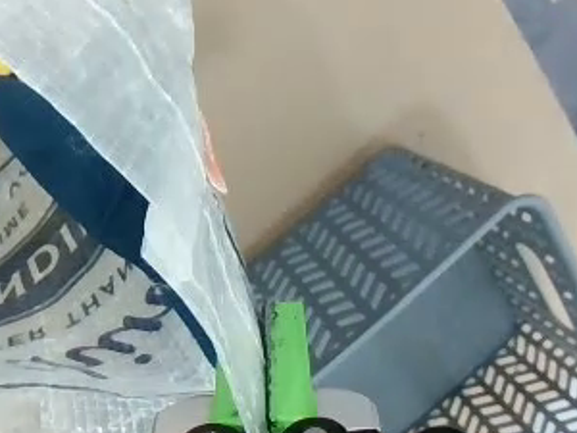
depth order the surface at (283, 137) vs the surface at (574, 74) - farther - the surface at (574, 74)
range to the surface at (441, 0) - 41.0 centimetres
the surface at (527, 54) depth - 44.9 centimetres
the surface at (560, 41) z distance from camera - 159.0 centimetres
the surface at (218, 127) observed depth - 38.8 centimetres
